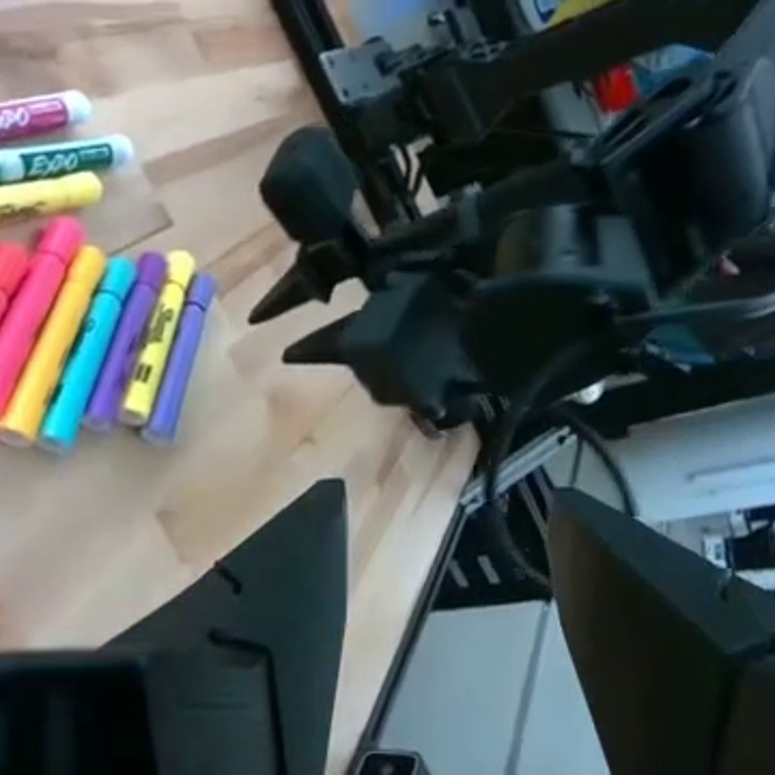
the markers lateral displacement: 188 millimeters to the left.
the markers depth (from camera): 329 millimeters.
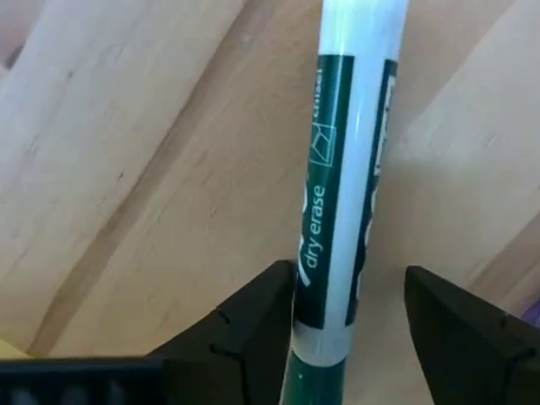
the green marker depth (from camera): 84 millimeters.
